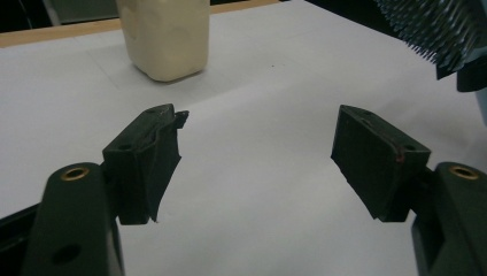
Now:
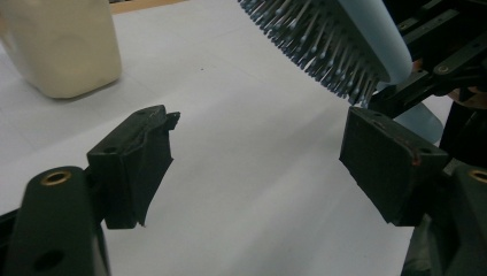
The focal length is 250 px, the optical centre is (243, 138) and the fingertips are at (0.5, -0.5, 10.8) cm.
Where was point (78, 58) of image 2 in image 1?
[181, 47]
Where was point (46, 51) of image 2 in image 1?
[162, 39]
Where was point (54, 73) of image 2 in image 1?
[163, 58]
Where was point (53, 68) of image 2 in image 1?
[163, 54]
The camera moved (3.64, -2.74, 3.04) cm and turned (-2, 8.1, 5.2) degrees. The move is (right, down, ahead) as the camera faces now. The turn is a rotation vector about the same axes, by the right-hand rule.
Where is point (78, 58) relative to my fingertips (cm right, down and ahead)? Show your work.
Match in image 1: (181, 47)
Lens distortion: small
With the camera's turn undone = (181, 47) rotated by (2, -8.1, -5.2) degrees = (132, 40)
Shift in x = 132 - 78 = 54 px
Pixels from centre = 132 - 243 = -111 px
Depth = (focal length * move right - pixels from centre * move ahead) / shift = (250 * 3.64 - (-111) * 3.04) / 54 = (910 - (-337.44)) / 54 = 1247.44 / 54 = 23.1 cm
Right of the camera: about -15.4 cm
Down from the camera: about -7.5 cm
Offset = (right, down, depth) - fingertips = (-15.4, -7.5, 23.1) - (0.5, -0.5, 10.8) = (-15.9, -7.0, 12.3) cm
If I closed now, would that point be between the fingertips? no
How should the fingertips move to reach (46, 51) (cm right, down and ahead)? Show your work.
Match in image 1: (162, 39)
Lens distortion: small
With the camera's turn undone = (162, 39) rotated by (2, -8.1, -5.2) degrees = (109, 32)
Shift in x = 109 - 46 = 63 px
Pixels from centre = 109 - 243 = -134 px
Depth = (focal length * move right - pixels from centre * move ahead) / shift = (250 * 3.64 - (-134) * 3.04) / 63 = (910 - (-407.36)) / 63 = 1317.36 / 63 = 20.9 cm
Right of the camera: about -16.7 cm
Down from the camera: about -7.4 cm
Offset = (right, down, depth) - fingertips = (-16.7, -7.4, 20.9) - (0.5, -0.5, 10.8) = (-17.2, -6.9, 10.1) cm
If I closed now, would that point be between the fingertips? no
